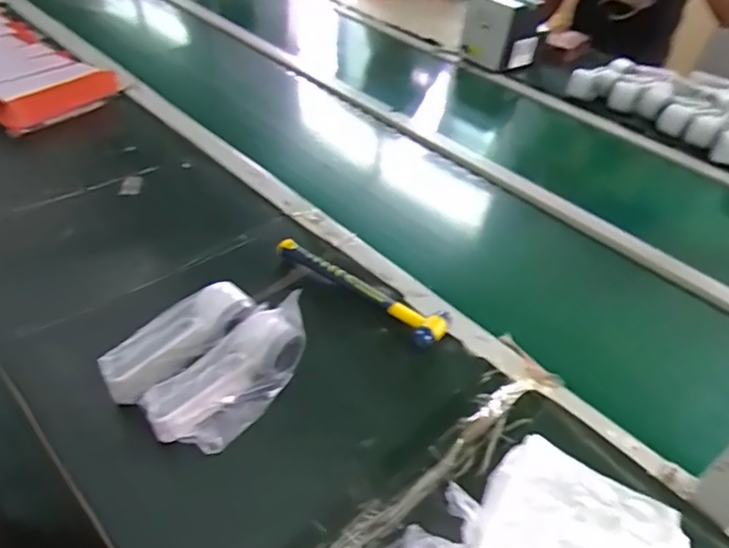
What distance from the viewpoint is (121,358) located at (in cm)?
53.4

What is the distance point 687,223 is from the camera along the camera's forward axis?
5.108 ft

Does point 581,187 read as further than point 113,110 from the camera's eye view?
Yes

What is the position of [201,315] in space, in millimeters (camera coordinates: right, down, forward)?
(-172, 44, 583)

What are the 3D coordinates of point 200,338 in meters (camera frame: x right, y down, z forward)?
(-0.171, 0.067, 0.575)

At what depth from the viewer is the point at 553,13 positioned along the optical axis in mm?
1764

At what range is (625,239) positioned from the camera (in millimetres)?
870

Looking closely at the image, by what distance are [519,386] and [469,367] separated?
58 millimetres

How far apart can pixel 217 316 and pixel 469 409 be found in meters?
0.286

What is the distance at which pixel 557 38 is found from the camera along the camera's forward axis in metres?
1.357

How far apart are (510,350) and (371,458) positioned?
0.221 meters

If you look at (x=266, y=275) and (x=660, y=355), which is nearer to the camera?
(x=266, y=275)

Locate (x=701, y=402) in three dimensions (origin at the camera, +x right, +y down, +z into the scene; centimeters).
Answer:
(59.6, 22.7, 96.4)

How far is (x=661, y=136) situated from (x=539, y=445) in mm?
886

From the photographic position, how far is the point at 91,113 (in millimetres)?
993

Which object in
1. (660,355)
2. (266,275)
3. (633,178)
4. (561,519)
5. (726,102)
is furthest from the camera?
(633,178)

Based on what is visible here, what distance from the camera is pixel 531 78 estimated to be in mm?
1305

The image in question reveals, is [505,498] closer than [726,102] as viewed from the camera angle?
Yes

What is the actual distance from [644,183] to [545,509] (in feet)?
4.442

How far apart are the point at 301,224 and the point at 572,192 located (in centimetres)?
115.3

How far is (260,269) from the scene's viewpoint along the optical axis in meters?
0.730

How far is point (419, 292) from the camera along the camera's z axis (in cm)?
71.9

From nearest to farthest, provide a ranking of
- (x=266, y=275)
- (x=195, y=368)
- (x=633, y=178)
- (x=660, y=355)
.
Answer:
1. (x=195, y=368)
2. (x=266, y=275)
3. (x=660, y=355)
4. (x=633, y=178)
